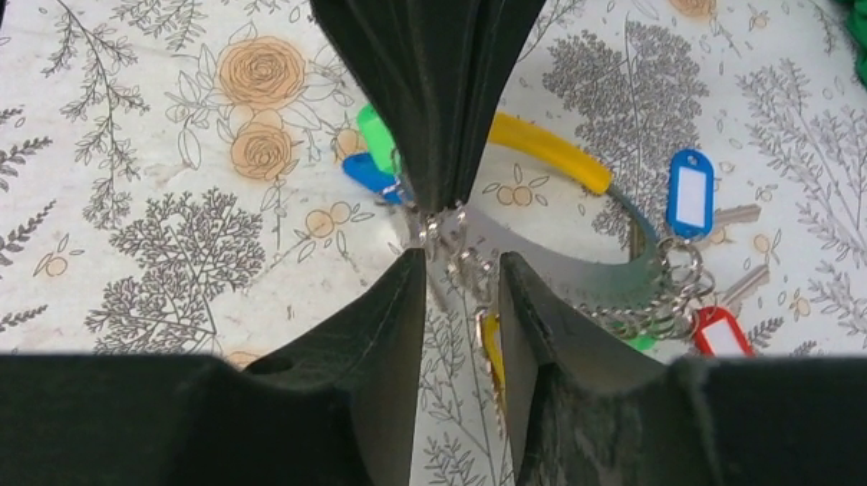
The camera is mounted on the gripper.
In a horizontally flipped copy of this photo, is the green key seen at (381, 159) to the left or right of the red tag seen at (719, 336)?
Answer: Right
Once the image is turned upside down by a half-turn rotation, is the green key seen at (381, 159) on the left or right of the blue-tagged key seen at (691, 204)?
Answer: Right
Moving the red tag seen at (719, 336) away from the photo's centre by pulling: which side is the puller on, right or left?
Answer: Right
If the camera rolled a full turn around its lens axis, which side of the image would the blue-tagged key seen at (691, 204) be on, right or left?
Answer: Right
